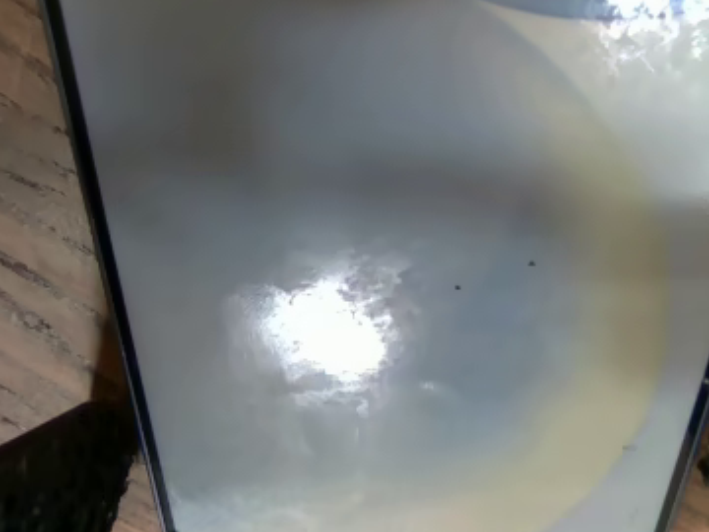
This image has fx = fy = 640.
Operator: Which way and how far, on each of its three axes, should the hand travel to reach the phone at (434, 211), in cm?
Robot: Should be 0.1cm to the right, 4.0cm up and 0.5cm back.
